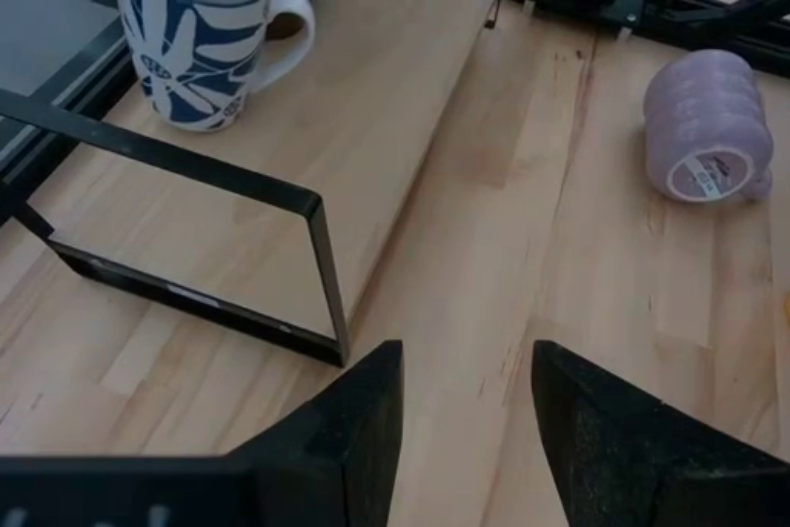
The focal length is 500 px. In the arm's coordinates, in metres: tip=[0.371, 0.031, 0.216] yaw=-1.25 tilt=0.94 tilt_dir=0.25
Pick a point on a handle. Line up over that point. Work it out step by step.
Handle: at (292, 48)
Spot straight below the gripper: (412, 519)
Error right in the picture ≈ -0.100 m
Error up in the picture ≈ 0.287 m
Picture right, in the arm's axes = (cos(yaw), sin(yaw)) = (cos(-1.25), sin(-1.25)) = (0.315, -0.949)
Picture up, in the arm's axes = (-sin(yaw), cos(yaw)) = (0.949, 0.315)
Move = error right × picture right + error up × picture up = -0.100 × (0.315, -0.949) + 0.287 × (0.949, 0.315) = (0.241, 0.185) m
Goal = tip + move = (0.371, 0.031) + (0.241, 0.185) = (0.612, 0.216) m
Distance to move = √(0.241² + 0.185²) = 0.304 m
Already lined up (within 0.02 m)? 0.304 ≥ 0.02, so no
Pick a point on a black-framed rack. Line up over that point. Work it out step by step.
Black-framed rack: at (183, 162)
Spot straight below the gripper: (412, 519)
Error right in the picture ≈ -0.097 m
Error up in the picture ≈ 0.089 m
Picture right, in the arm's axes = (cos(yaw), sin(yaw)) = (cos(-1.25), sin(-1.25)) = (0.315, -0.949)
Picture up, in the arm's axes = (-sin(yaw), cos(yaw)) = (0.949, 0.315)
Move = error right × picture right + error up × picture up = -0.097 × (0.315, -0.949) + 0.089 × (0.949, 0.315) = (0.054, 0.120) m
Goal = tip + move = (0.371, 0.031) + (0.054, 0.120) = (0.425, 0.151) m
Distance to move = √(0.054² + 0.120²) = 0.132 m
Already lined up (within 0.02 m)? 0.132 ≥ 0.02, so no
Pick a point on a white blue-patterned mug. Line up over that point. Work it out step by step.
White blue-patterned mug: at (203, 63)
Spot straight below the gripper: (412, 519)
Error right in the picture ≈ -0.142 m
Error up in the picture ≈ 0.233 m
Picture right, in the arm's axes = (cos(yaw), sin(yaw)) = (cos(-1.25), sin(-1.25)) = (0.315, -0.949)
Picture up, in the arm's axes = (-sin(yaw), cos(yaw)) = (0.949, 0.315)
Move = error right × picture right + error up × picture up = -0.142 × (0.315, -0.949) + 0.233 × (0.949, 0.315) = (0.176, 0.208) m
Goal = tip + move = (0.371, 0.031) + (0.176, 0.208) = (0.547, 0.239) m
Distance to move = √(0.176² + 0.208²) = 0.272 m
Already lined up (within 0.02 m)? 0.272 ≥ 0.02, so no
